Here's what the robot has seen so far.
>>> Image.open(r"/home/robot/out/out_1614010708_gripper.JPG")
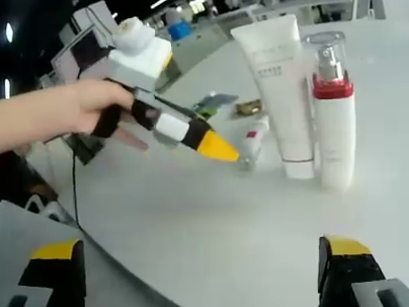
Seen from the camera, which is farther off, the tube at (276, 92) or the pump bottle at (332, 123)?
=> The tube is more distant.
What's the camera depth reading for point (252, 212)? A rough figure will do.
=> About 247mm.
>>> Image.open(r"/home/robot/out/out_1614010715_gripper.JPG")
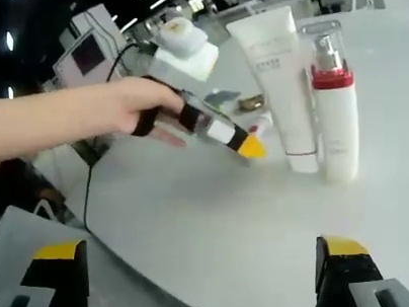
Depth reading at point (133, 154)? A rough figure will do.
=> That's 529mm.
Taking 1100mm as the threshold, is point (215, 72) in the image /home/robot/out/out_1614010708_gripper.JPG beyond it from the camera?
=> no
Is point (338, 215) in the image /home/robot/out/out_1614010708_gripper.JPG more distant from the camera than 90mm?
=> yes
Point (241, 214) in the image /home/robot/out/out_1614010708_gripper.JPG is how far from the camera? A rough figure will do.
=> Depth: 252mm.
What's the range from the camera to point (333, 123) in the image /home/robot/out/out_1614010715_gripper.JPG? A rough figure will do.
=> Around 162mm.
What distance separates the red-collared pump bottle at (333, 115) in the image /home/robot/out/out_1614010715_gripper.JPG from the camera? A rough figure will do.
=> The camera is 158mm from the red-collared pump bottle at (333, 115) in the image /home/robot/out/out_1614010715_gripper.JPG.
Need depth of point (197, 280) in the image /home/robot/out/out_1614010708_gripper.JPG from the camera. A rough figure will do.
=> Depth: 205mm.
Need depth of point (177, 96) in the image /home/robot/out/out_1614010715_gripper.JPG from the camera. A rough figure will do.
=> Its depth is about 227mm.
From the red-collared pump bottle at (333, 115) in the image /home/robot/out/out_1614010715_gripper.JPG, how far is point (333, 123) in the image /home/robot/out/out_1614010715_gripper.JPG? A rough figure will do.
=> Looks like 8mm.
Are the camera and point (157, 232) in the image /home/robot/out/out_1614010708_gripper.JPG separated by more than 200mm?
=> yes
